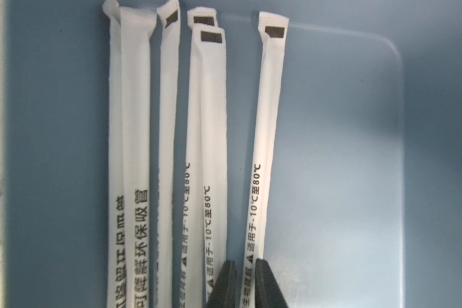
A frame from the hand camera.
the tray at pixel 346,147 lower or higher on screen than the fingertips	higher
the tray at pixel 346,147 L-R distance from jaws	right 6 cm
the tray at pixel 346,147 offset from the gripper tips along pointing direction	4 cm
